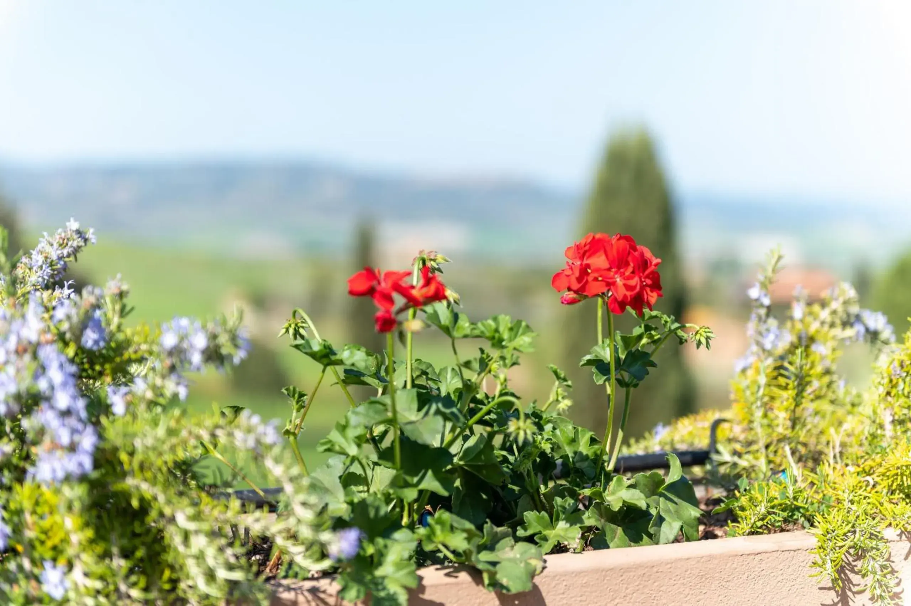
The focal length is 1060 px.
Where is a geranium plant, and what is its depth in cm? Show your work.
Location: (486, 434)
Opposite edges: (315, 492), (709, 339)
Size in the image = √((709 - 315)² + (492 - 339)²) = 423 px
Actual size ≈ 33.2 cm
Depth = focal length · actual size / size in the image = 1060 · 33.2 / 423 = 83.2 cm
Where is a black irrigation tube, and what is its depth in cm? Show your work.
Location: (621, 465)
Opposite edges: (224, 495), (712, 451)
Size in the image = √((712 - 224)² + (495 - 451)²) = 490 px
Actual size ≈ 48.7 cm
Depth = focal length · actual size / size in the image = 1060 · 48.7 / 490 = 105.4 cm
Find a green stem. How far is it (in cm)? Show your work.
Location: (609, 395)
Opposite edges: (599, 475), (613, 314)
Size in the image = √((613 - 599)² + (475 - 314)²) = 162 px
Actual size ≈ 13.6 cm
Depth = focal length · actual size / size in the image = 1060 · 13.6 / 162 = 89.0 cm
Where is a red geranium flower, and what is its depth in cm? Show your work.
Location: (609, 272)
Opposite edges: (554, 274), (659, 279)
Size in the image = √((659 - 554)² + (279 - 274)²) = 105 px
Actual size ≈ 8.4 cm
Depth = focal length · actual size / size in the image = 1060 · 8.4 / 105 = 84.8 cm
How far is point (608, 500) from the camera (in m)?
0.855
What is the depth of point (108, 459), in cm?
70.9
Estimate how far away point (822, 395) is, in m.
1.097
